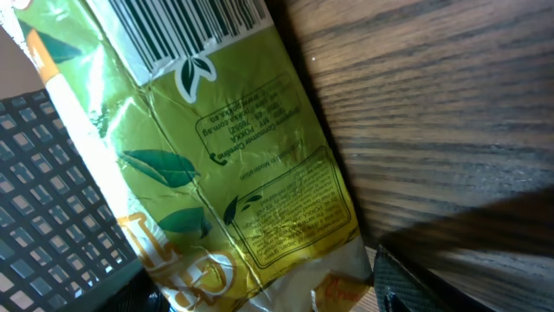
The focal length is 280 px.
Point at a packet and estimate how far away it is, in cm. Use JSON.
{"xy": [168, 74], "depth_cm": 5.8}
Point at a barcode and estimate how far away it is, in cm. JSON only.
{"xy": [176, 29], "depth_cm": 5.6}
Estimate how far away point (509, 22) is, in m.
0.04
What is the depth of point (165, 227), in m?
0.07
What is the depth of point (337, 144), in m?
0.09
